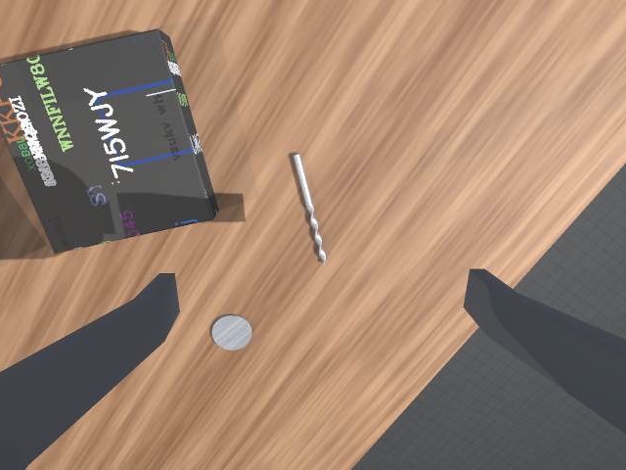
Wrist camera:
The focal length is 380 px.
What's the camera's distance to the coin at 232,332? Approximately 23.3 cm
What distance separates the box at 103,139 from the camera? Approximately 17.5 cm
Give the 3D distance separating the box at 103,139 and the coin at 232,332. Approximately 13.0 cm
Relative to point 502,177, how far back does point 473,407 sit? Approximately 126.3 cm
